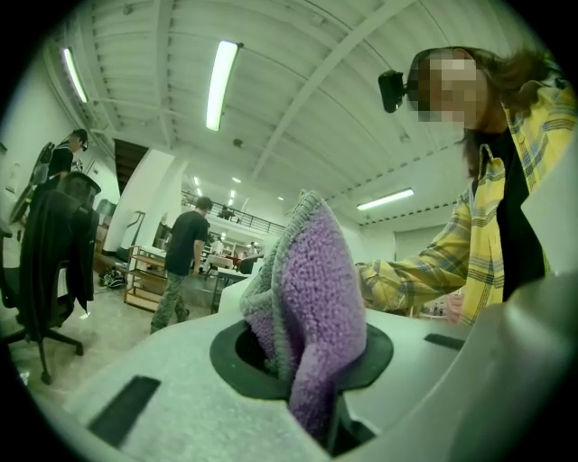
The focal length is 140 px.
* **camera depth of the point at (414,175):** 1.94 m.
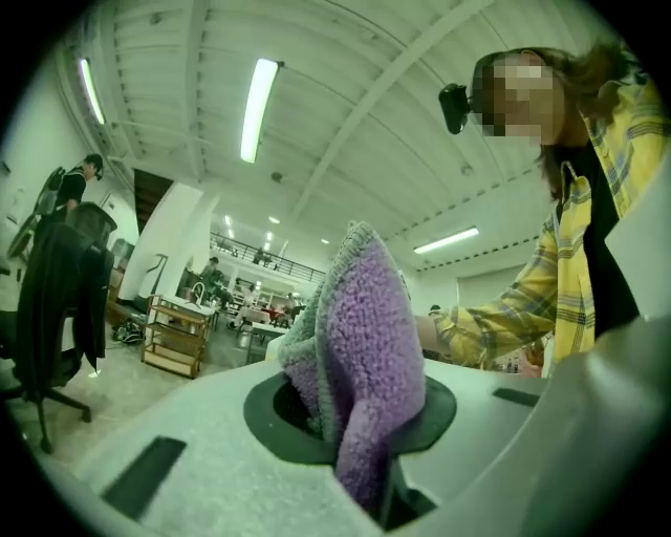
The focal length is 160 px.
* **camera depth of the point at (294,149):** 1.77 m.
